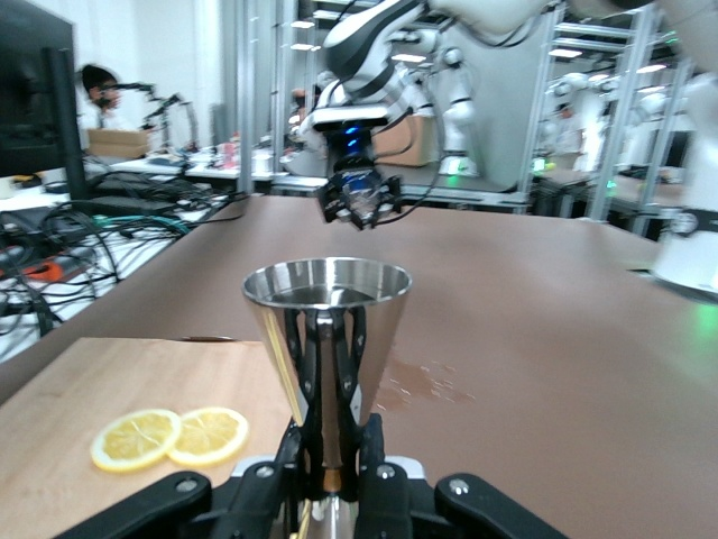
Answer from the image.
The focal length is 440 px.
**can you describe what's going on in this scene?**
a black gripper is holding a shiny metal container over a brown table, next to a wooden board with some sliced citrus on it. another robot arm reaches in from above, and more white robot arms stand in the background. on the left there's a messy desk with a monitor and lots of cables, and a person in a dark hat is further back.

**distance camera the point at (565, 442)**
Approximately 36.9 centimeters.

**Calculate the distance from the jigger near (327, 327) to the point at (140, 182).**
Approximately 121.3 centimeters.

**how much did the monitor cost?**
can't tell from the photo

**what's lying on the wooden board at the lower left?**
two lemon slices

